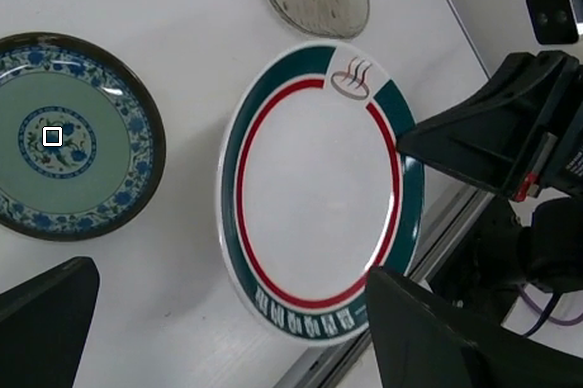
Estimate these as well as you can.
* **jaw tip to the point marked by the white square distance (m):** 0.256
